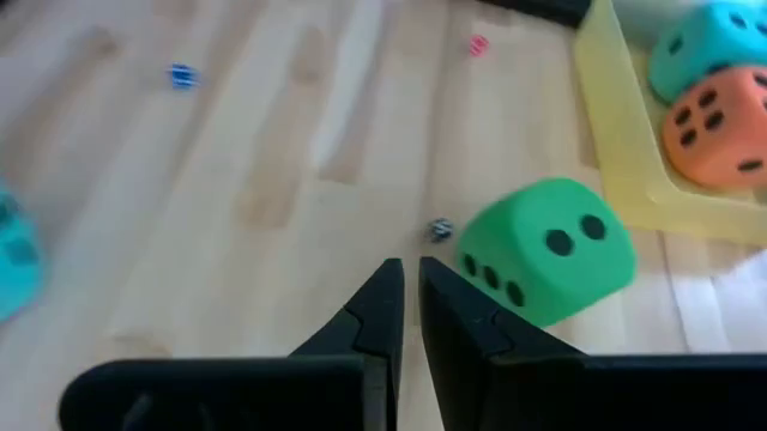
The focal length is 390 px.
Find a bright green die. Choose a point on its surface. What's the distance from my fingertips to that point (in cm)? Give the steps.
Where the fingertips would meet: at (418, 279), depth ≈ 10.9 cm
Bright green die: at (547, 258), depth ≈ 21.6 cm
Forward = object depth - fingertip depth = 21.6 - 10.9 = 10.7 cm
Right of the fingertips ≈ 8.2 cm
Down from the fingertips ≈ 0.7 cm
Total distance = sqrt(forward^2 + right^2 + down^2) = sqrt(10.7^2 + 8.2^2 + 0.7^2) = 13.5 cm
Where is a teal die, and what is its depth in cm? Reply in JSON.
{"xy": [714, 41], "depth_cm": 36.0}
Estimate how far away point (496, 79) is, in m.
0.39
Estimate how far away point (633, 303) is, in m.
0.30
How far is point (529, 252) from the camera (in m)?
0.22
